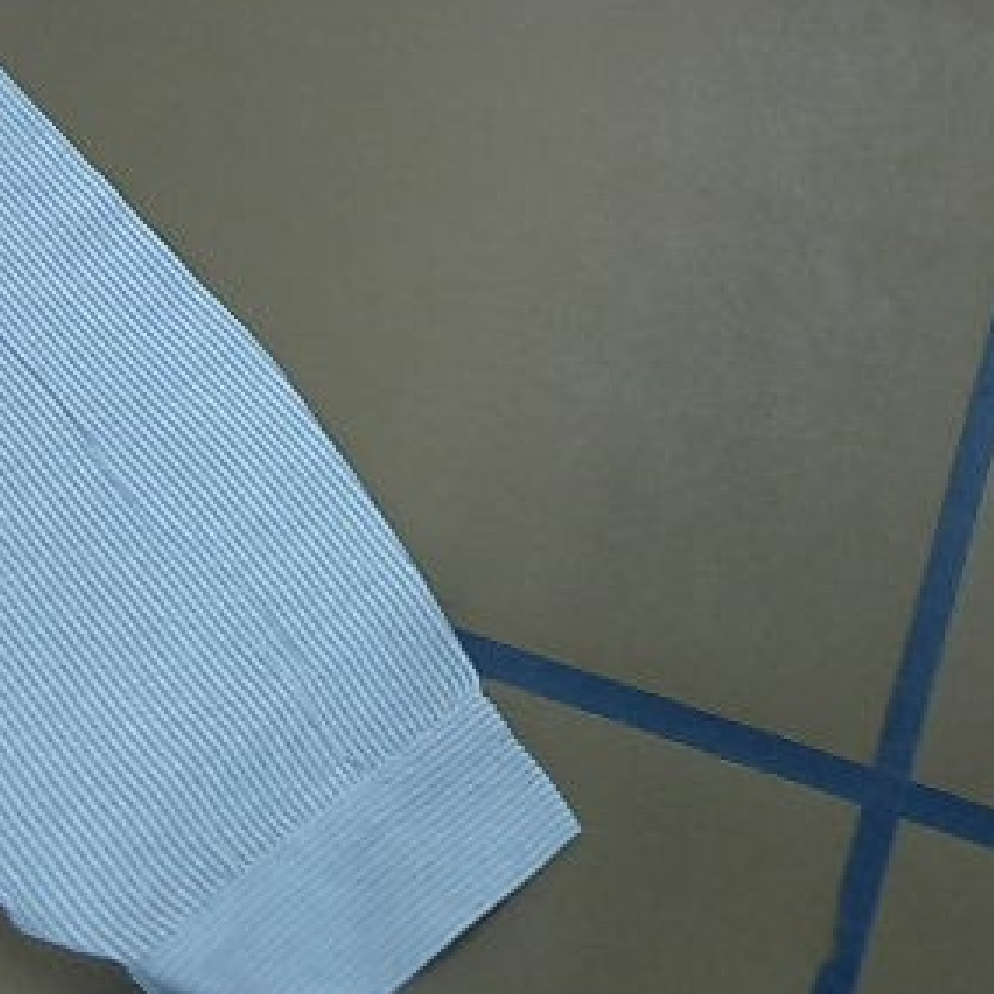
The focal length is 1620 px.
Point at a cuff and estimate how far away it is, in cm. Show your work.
Position in the image: (456, 820)
Edge pixels: (301, 827), (418, 967)
Size in pixels = sqrt((418 - 301)^2 + (967 - 827)^2) = 182 px
Physical size: about 4.4 cm
Distance = focal length * physical size / size in pixels = 1620 * 4.4 / 182 = 39.2 cm
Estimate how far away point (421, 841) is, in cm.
39.8
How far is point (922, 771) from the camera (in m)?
0.415
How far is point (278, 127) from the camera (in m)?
0.470
